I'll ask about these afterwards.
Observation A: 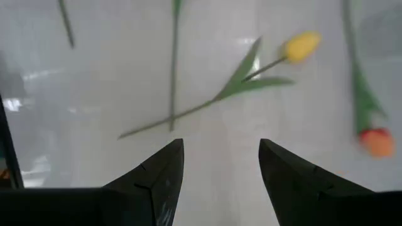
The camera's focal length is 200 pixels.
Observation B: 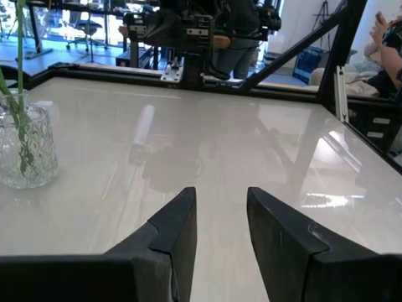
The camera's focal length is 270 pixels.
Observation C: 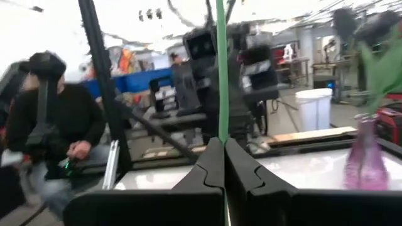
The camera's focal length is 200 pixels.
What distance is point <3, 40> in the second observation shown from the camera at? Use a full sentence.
Relative to the camera, point <3, 40> in the second observation shown sits at a depth of 4.136m.

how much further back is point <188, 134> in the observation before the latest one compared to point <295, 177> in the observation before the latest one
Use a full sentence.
The difference in camera distance, point <188, 134> in the observation before the latest one minus point <295, 177> in the observation before the latest one, is 0.086m.

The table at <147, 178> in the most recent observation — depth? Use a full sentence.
The table at <147, 178> in the most recent observation has a depth from the camera of 0.591m.

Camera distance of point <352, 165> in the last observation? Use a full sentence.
The distance from the camera to point <352, 165> in the last observation is 0.403m.

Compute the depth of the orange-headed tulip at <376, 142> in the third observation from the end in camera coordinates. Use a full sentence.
The distance between the lens and the orange-headed tulip at <376, 142> in the third observation from the end is 0.299m.

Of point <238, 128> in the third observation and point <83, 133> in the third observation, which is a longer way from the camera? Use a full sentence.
Of the pair point <238, 128> in the third observation and point <83, 133> in the third observation, the one farther out is point <83, 133> in the third observation.

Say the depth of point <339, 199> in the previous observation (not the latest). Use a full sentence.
The estimated depth of point <339, 199> in the previous observation (not the latest) from the camera is 0.384m.

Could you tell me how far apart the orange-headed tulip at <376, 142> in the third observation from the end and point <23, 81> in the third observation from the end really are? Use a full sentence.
The distance separating the orange-headed tulip at <376, 142> in the third observation from the end and point <23, 81> in the third observation from the end is roughly 0.561m.

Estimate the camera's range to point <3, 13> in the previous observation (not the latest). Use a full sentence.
The depth of point <3, 13> in the previous observation (not the latest) is 4.038m.

